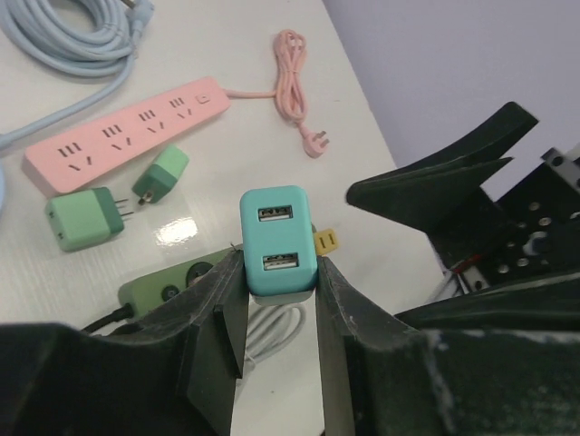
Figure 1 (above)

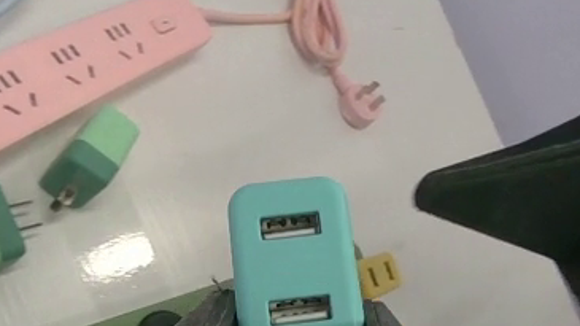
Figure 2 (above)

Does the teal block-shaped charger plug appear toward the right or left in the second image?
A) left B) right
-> A
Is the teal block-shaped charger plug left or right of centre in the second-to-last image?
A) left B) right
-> A
